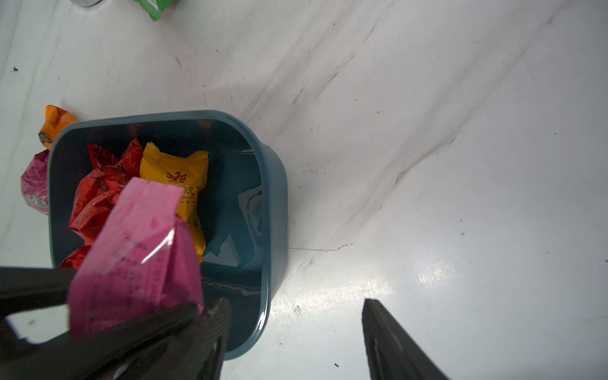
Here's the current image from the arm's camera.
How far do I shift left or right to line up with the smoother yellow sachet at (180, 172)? Left: 10.4 centimeters.
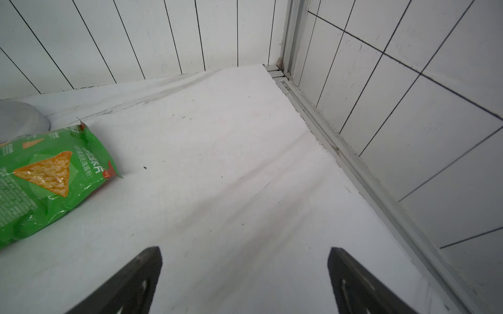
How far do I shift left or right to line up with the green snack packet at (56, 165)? Left: 18.9 centimeters.
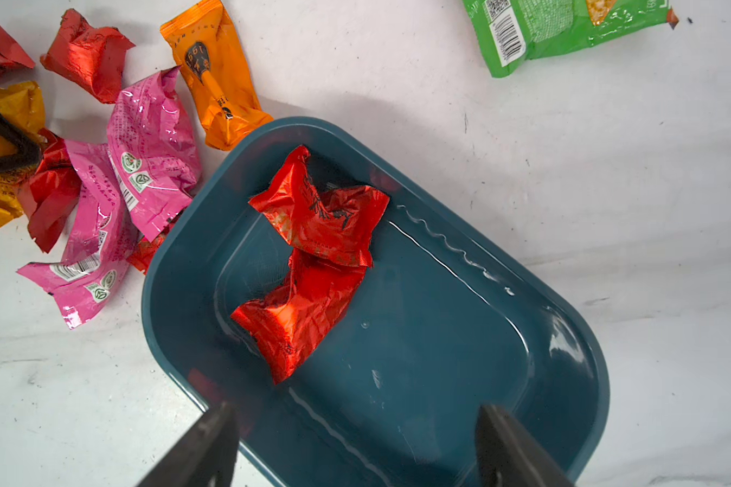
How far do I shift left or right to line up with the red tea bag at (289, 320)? Left: 4.5 centimeters.
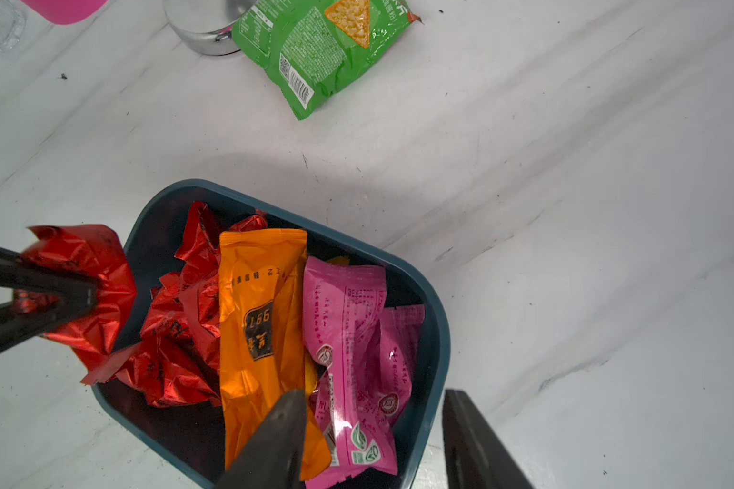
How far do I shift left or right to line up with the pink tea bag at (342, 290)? Left: 2.2 centimeters.
